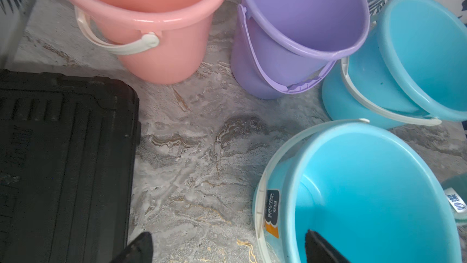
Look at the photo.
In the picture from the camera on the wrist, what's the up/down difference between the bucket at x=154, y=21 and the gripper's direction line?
up by 0.107 m
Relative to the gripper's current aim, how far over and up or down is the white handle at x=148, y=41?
left by 0.091 m / up by 0.090 m
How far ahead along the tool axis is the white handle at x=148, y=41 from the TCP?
0.163 m
